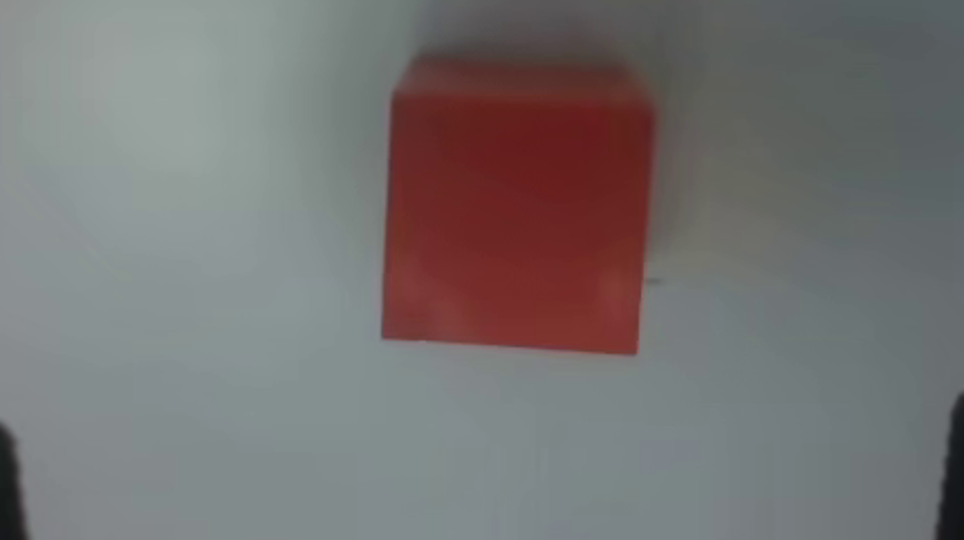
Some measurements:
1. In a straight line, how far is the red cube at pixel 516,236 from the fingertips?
about 0.080 metres
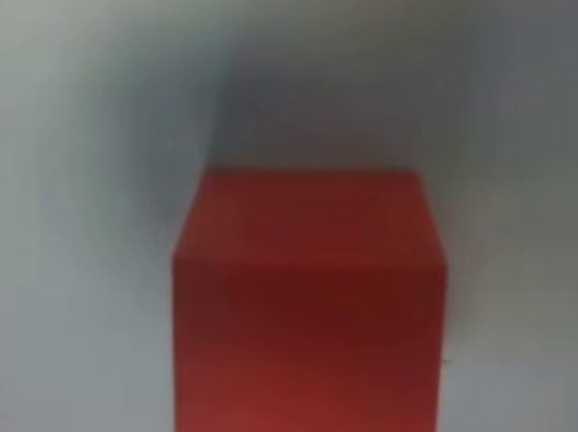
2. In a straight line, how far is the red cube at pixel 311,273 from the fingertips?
about 0.016 metres
